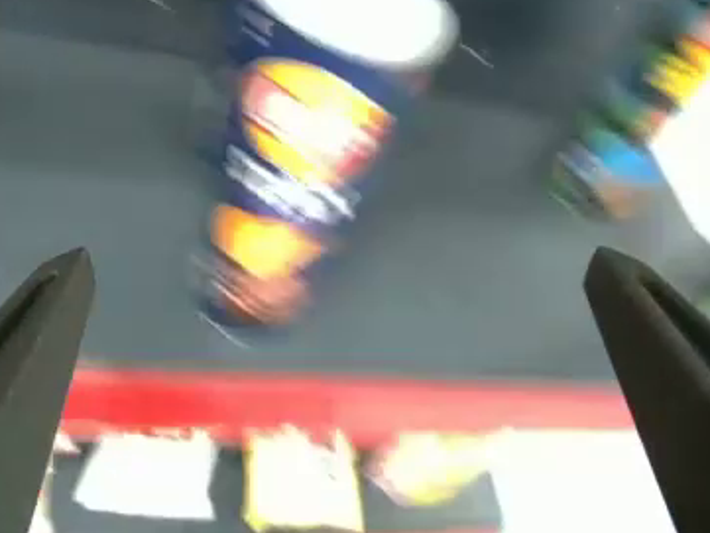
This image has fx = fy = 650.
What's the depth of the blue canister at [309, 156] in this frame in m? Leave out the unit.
0.265

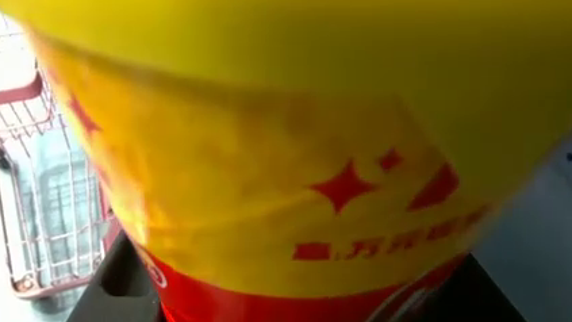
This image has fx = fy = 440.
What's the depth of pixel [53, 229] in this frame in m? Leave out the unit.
1.189

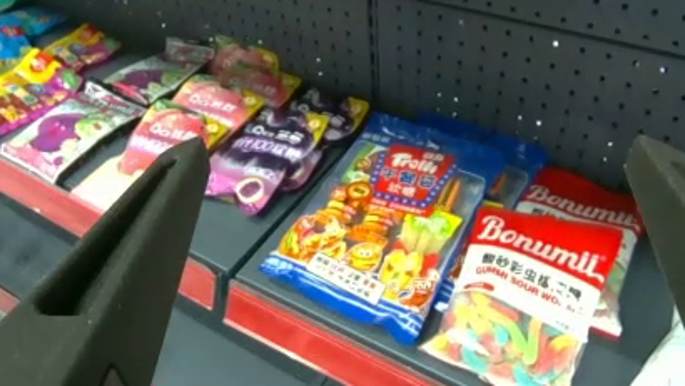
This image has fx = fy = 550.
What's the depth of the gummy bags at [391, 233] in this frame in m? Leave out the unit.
0.523

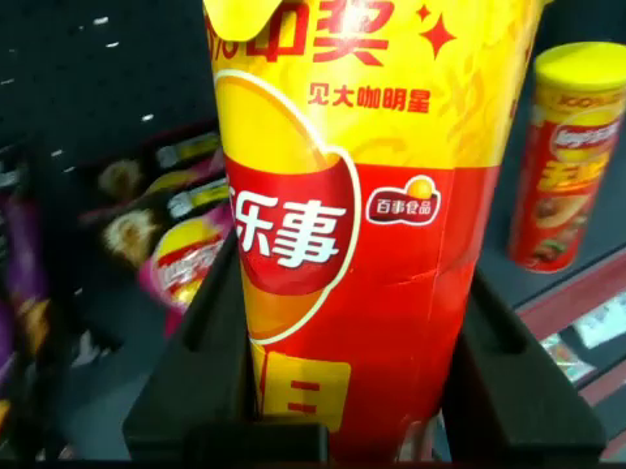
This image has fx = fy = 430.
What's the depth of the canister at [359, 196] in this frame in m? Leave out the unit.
0.061

